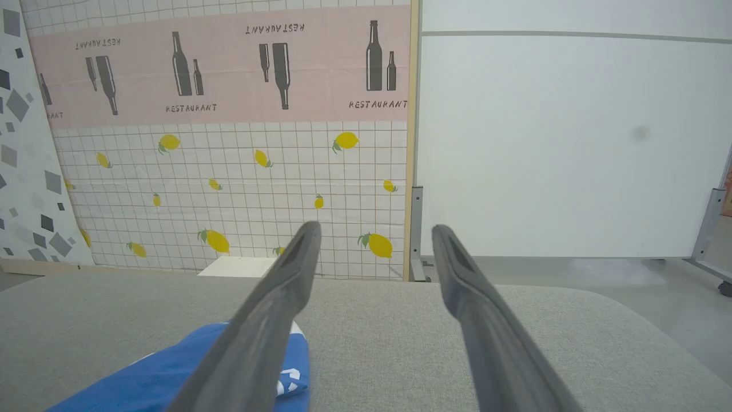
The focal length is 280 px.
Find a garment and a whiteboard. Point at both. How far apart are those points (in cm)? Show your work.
Garment: pixel (140, 388), depth ≈ 20.1 cm
Whiteboard: pixel (575, 129), depth ≈ 94.8 cm
Offset in the image plane ≈ 96.2 cm
Depth offset = 94.8 - 20.1 = 74.7 cm
Straight-line distance = √(offset in the image plane² + depth offset²) = √(96.2² + 74.7²) = 121.8 cm
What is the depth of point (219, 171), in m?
0.941
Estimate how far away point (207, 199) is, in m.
0.975
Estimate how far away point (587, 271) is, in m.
1.122
